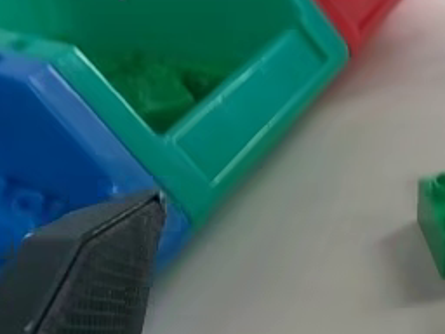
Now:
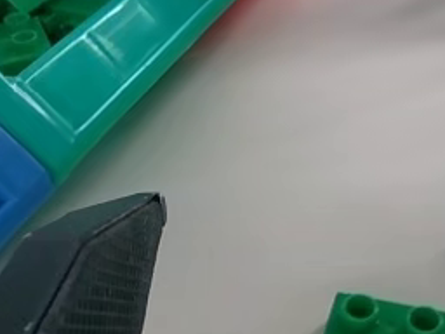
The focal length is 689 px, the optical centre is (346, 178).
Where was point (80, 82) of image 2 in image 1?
[215, 140]
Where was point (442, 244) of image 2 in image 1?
out of view
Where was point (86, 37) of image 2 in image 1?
[220, 100]
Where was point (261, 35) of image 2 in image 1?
[367, 95]
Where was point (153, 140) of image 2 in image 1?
[270, 189]
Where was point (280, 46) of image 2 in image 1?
[384, 106]
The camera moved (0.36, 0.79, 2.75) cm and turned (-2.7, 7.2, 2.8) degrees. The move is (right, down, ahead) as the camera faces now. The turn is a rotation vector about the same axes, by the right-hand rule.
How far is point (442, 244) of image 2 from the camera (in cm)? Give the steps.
Same point in image 1: out of view, so can't triangulate
Depth by eye ≈ 20.9 cm
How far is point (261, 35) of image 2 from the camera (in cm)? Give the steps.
Same point in image 1: (367, 95)
Lens distortion: small
Without the rotation = (367, 95) rotated by (2.7, -7.2, -2.8) degrees = (275, 63)
Shift in y = 63 − 35 = 28 px
Pixels from centre = 63 − 178 = -115 px
Depth = (focal length × move down − pixels from centre × move ahead) ÷ shift = (689 × 0.79 − (-115) × 2.75) ÷ 28 = (544.31 − (-316.25)) ÷ 28 = 860.56 ÷ 28 = 30.7 cm
